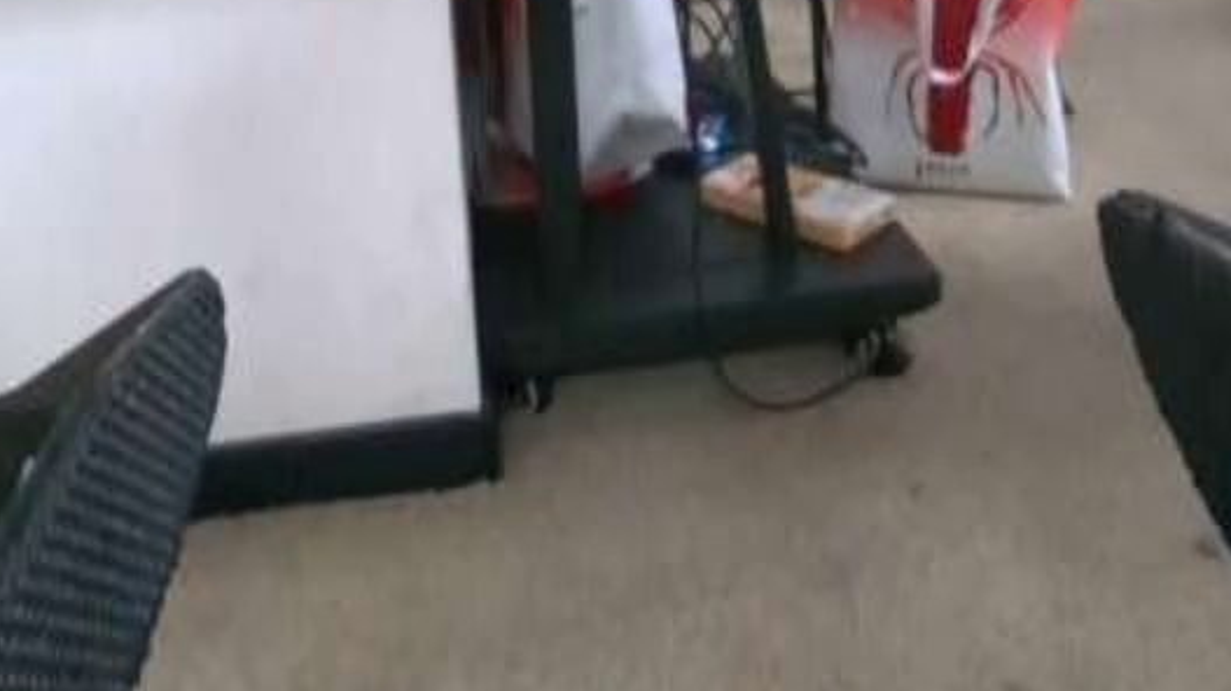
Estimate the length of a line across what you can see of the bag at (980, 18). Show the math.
Real span ≈ 26.0 cm
Edge pixels: (834, 9), (1067, 24)
Span in the image = √((1067 − 834)² + (24 − 9)²) = 233 px
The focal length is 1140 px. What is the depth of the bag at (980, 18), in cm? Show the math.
Distance from the camera = focal length × real span ÷ span in the image = 1140 × 26.0 ÷ 233 = 127.2 cm
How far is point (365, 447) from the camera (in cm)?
92.8
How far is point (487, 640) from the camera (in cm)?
78.3
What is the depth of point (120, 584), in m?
0.11
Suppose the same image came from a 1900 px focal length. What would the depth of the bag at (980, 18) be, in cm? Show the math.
Distance from the camera = focal length × real span ÷ span in the image = 1900 × 26.0 ÷ 233 = 212.0 cm
